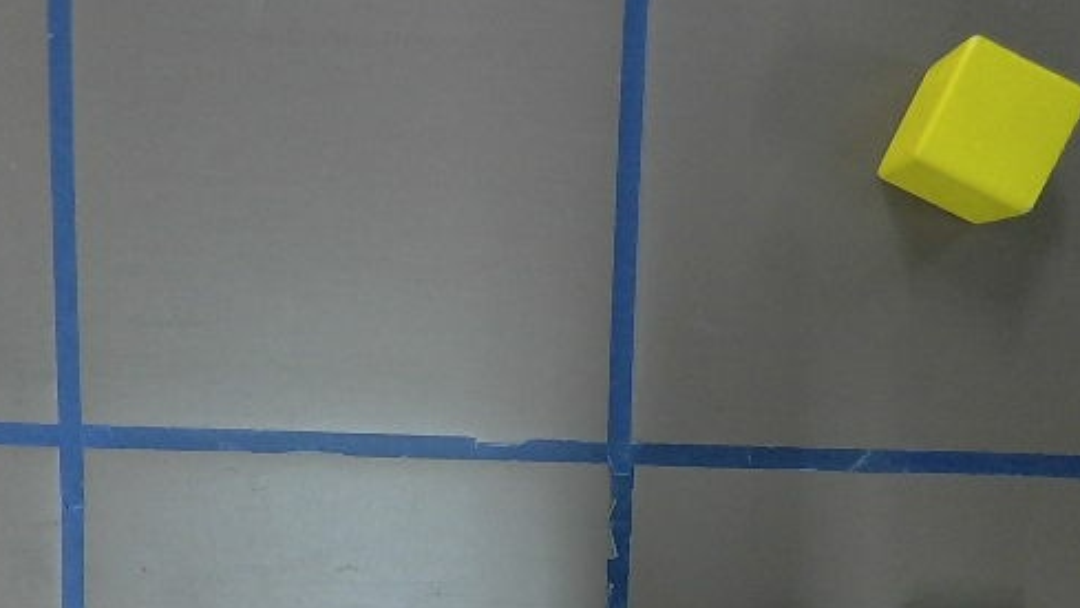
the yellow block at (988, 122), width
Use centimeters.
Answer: Somewhere near 5.8 cm.
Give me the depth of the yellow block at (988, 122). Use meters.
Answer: Estimated at 0.378 m.
